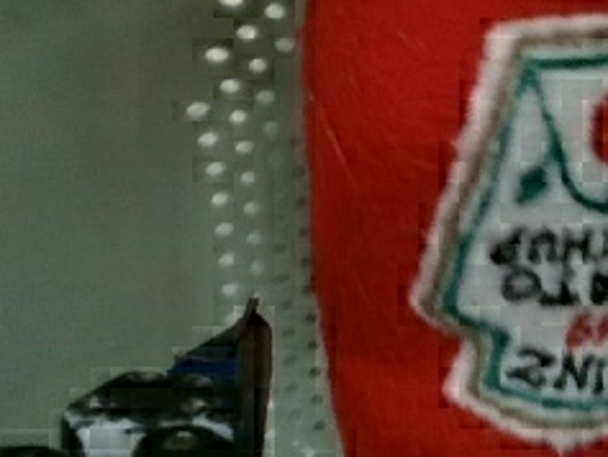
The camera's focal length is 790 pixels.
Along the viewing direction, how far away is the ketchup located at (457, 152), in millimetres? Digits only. 129
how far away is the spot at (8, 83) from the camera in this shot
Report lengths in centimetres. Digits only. 16.2
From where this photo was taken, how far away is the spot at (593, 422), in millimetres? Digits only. 146
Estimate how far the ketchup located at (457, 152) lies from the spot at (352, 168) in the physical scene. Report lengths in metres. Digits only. 0.019
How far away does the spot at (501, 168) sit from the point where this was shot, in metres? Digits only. 0.129
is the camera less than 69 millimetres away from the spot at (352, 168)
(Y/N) N
